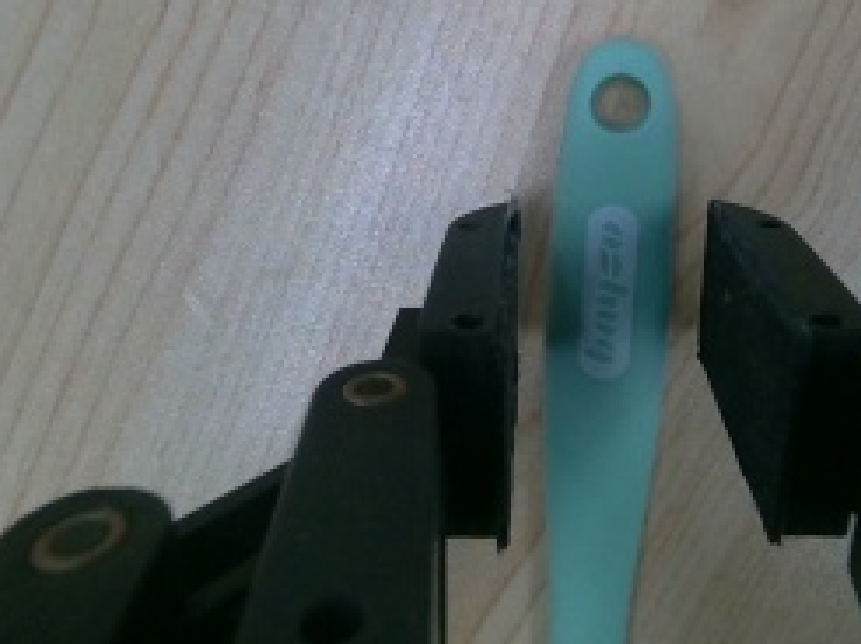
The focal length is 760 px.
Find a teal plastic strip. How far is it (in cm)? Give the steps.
Location: (617, 162)
Edge pixels: (547, 340), (662, 346)
Size in the image = √((662 - 547)² + (346 - 340)²) = 115 px
True size ≈ 1.7 cm
Depth = focal length × true size / size in the image = 760 × 1.7 / 115 = 11.2 cm
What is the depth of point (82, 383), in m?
0.122
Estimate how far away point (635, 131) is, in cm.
10.8
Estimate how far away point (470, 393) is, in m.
0.073
